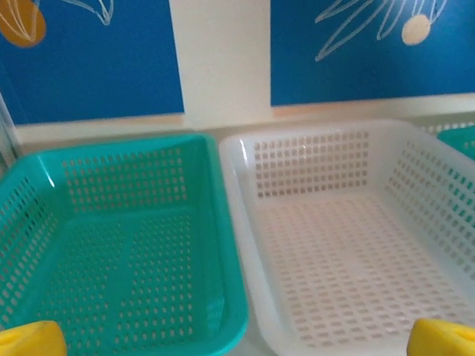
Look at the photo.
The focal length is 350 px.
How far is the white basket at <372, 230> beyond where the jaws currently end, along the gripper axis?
315 mm ahead.
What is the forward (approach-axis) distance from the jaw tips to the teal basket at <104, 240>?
About 327 mm.
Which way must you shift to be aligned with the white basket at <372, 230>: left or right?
Confirmed: right.
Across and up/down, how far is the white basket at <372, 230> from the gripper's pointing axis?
The gripper should go 178 mm right and 140 mm down.
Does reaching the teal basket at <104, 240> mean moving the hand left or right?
left
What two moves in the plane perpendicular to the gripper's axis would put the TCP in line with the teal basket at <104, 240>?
To line the gripper up with the teal basket at <104, 240> in its own frame, it should move 171 mm left and 165 mm down.
